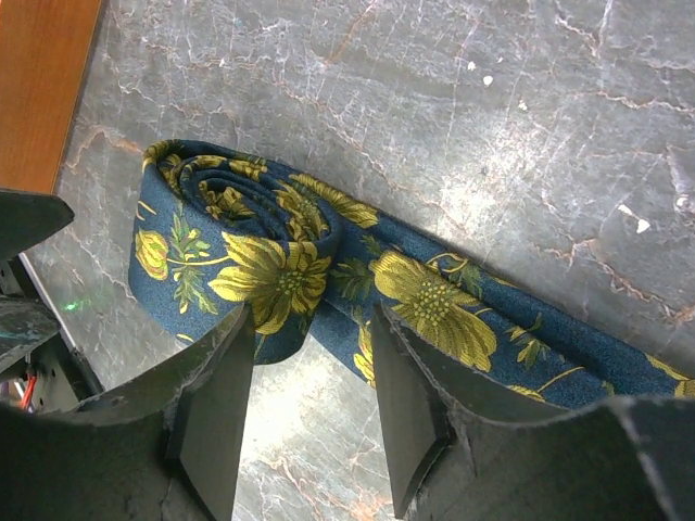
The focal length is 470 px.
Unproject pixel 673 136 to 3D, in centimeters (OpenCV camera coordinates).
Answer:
(8.3, -3.2, 12.5)

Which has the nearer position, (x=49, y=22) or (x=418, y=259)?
(x=418, y=259)

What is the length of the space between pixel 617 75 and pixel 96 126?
267 mm

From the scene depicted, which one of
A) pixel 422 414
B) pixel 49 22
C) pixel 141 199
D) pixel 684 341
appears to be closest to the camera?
pixel 422 414

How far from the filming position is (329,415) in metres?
0.200

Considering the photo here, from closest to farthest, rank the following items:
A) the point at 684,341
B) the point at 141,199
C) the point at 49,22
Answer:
the point at 684,341
the point at 141,199
the point at 49,22

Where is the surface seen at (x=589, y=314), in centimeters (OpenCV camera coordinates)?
(7.0, 1.6, 14.1)

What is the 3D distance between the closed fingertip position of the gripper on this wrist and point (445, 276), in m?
0.045

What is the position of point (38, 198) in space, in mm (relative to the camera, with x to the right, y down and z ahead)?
(-137, -28, 198)

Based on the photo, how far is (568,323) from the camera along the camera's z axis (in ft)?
0.446

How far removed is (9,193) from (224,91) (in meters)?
0.104

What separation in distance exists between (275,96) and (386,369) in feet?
0.418

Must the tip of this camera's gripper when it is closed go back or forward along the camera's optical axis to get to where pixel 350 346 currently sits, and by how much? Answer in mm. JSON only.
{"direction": "forward", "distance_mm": 30}

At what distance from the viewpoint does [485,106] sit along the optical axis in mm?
149

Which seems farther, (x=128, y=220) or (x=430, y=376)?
(x=128, y=220)

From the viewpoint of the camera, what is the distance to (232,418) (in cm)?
10.8

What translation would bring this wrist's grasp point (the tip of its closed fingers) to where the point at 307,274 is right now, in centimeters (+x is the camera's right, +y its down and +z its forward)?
(-0.1, -1.3, -0.1)

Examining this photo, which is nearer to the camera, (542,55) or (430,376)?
(430,376)

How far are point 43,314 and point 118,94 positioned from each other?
0.524 ft

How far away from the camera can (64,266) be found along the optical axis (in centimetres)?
31.8

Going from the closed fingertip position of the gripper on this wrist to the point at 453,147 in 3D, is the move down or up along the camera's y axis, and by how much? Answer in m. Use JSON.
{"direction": "up", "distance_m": 0.054}

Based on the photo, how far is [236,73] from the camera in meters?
0.204

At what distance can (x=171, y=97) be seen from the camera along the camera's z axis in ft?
0.759

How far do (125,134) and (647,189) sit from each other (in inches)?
9.72

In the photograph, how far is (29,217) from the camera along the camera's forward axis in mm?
201

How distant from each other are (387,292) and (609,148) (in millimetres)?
77

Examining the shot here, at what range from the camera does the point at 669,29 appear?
0.122 m
